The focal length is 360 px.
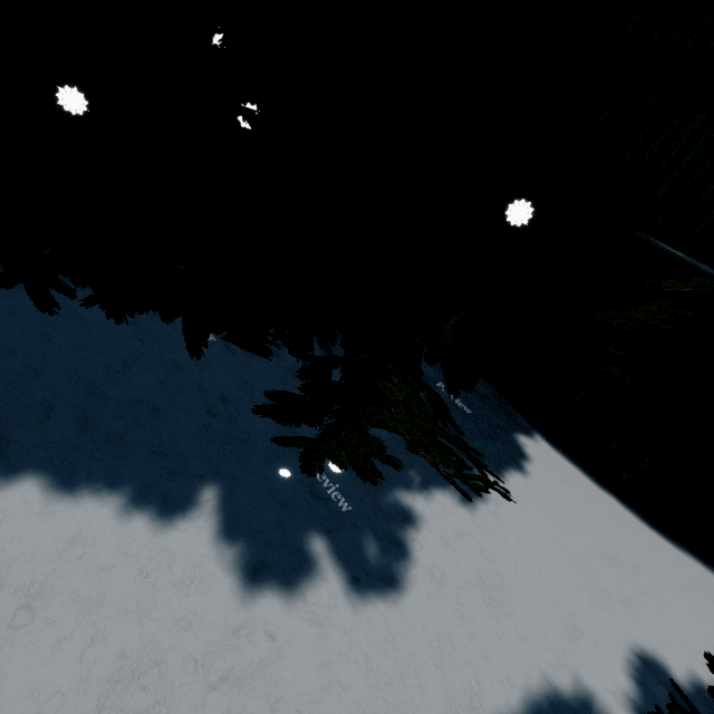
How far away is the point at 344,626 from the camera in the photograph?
8.67 ft

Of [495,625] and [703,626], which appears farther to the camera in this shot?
[703,626]

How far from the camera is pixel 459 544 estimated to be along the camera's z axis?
3.48 m

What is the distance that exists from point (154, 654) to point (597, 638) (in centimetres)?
370

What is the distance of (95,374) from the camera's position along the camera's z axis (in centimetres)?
345

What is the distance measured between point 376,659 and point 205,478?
1.91 m

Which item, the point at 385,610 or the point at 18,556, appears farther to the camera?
the point at 385,610

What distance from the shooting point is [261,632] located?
2445mm

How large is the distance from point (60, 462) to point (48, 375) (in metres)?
0.97

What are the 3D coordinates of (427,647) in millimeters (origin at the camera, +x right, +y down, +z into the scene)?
(543, 2228, 2736)

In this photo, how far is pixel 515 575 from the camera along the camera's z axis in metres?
3.46

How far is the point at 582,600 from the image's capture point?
3.53 metres

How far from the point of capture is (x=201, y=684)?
2.16m

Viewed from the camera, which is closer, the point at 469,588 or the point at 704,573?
the point at 469,588

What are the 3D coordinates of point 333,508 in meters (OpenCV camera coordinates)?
(-0.22, 1.40, 3.31)

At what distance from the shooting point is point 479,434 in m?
4.86

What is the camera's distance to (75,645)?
2.09 metres

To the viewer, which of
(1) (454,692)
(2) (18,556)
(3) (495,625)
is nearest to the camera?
(2) (18,556)

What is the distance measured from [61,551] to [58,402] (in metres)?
1.33

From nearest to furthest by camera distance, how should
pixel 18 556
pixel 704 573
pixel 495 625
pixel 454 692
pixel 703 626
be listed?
pixel 18 556 < pixel 454 692 < pixel 495 625 < pixel 703 626 < pixel 704 573

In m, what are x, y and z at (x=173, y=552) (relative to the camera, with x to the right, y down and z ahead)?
(-1.34, 1.43, 2.61)

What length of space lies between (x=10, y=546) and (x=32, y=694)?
0.87 metres

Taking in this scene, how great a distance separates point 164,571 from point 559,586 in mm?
3606
